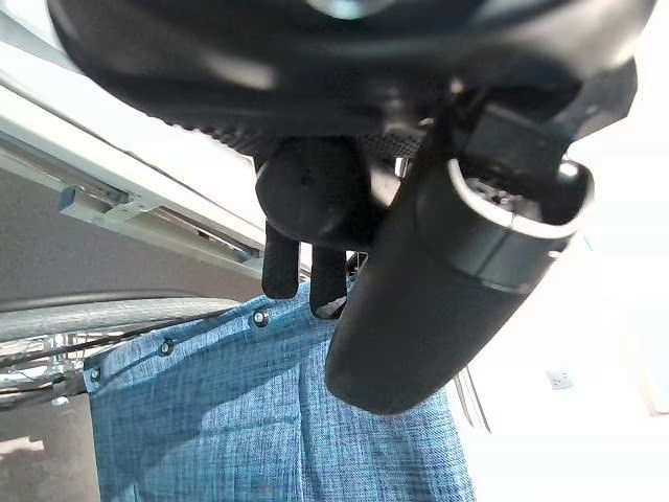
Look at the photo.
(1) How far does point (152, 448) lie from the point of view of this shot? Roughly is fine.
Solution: About 26 cm.
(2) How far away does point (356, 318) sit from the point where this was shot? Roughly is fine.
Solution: About 7 cm.
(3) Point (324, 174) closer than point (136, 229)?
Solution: Yes.
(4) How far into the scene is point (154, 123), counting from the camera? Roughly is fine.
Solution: About 26 cm.
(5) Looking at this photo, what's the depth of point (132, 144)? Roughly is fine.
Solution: About 25 cm.
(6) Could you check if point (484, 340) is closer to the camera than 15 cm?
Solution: Yes.
